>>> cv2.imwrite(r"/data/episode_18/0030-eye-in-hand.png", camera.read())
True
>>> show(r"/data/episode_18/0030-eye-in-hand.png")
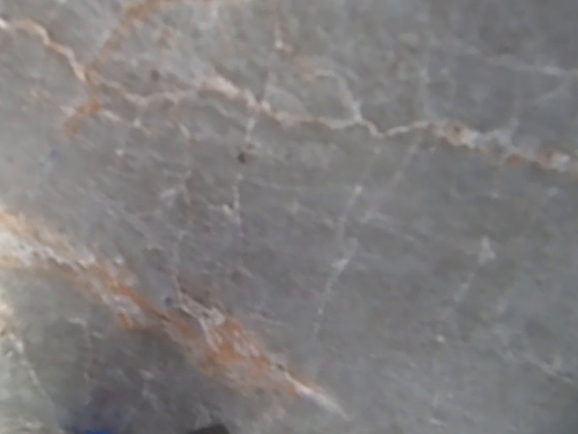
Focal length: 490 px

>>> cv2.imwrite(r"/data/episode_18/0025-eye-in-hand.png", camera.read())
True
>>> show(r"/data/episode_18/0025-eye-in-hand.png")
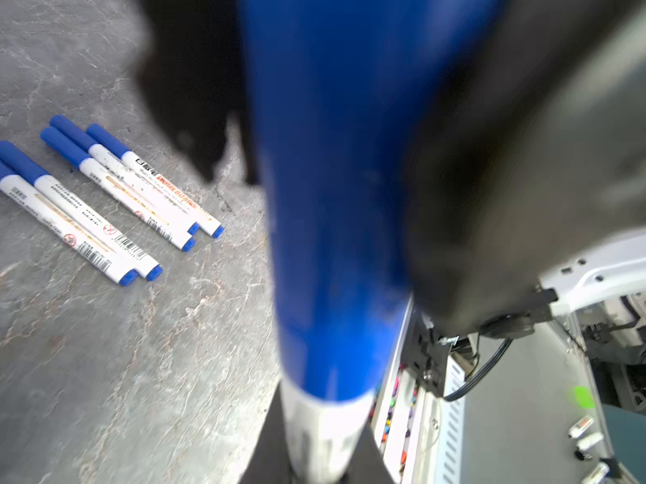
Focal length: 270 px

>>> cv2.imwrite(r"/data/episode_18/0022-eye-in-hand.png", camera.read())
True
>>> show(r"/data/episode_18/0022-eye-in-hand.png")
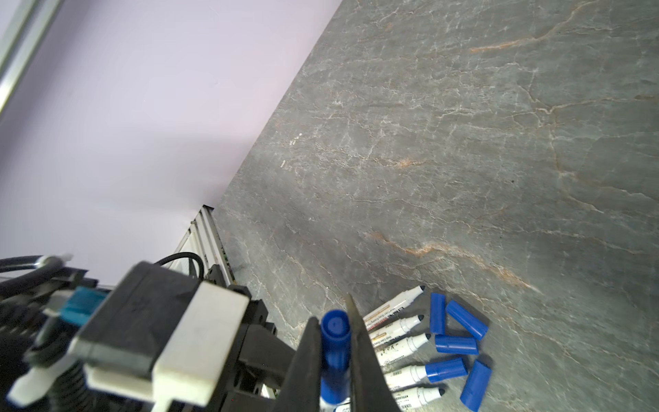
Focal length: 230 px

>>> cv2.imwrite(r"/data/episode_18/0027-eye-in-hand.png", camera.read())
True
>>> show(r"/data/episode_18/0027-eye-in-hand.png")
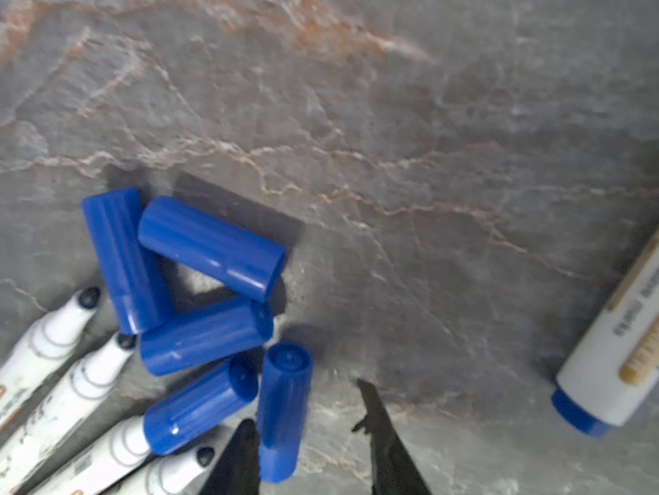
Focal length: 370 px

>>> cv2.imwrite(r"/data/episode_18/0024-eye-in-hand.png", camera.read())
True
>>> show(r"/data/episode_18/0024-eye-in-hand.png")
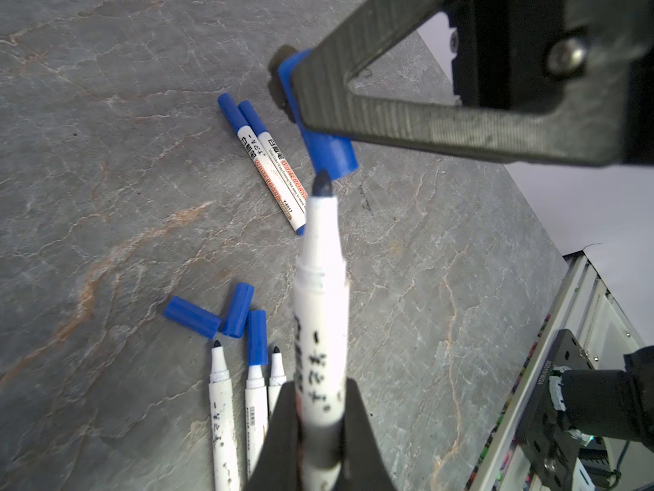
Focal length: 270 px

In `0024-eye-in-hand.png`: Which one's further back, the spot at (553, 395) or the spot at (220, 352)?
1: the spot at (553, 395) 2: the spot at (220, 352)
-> 1
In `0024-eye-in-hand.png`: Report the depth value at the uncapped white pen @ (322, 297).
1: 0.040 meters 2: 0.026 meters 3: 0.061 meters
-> 3
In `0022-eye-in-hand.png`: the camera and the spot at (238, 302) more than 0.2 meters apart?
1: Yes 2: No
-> 2
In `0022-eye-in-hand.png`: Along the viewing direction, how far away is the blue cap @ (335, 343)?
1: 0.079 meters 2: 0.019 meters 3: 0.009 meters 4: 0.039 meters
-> 1
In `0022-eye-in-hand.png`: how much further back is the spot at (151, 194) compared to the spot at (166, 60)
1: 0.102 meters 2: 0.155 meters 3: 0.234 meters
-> 1
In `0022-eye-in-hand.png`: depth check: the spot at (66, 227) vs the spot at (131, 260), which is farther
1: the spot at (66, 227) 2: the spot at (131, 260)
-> 2
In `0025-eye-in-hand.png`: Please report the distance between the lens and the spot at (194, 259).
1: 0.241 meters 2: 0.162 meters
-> 1
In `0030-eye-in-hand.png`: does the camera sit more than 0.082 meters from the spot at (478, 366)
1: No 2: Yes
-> 2
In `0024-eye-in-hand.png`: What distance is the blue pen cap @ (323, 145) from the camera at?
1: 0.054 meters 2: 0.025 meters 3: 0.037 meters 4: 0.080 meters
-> 4
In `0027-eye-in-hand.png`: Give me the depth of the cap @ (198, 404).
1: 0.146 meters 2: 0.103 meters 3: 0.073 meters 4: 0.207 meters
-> 2
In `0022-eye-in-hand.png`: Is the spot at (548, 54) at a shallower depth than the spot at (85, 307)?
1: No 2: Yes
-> 1
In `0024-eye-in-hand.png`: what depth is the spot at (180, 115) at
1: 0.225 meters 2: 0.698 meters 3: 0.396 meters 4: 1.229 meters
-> 1
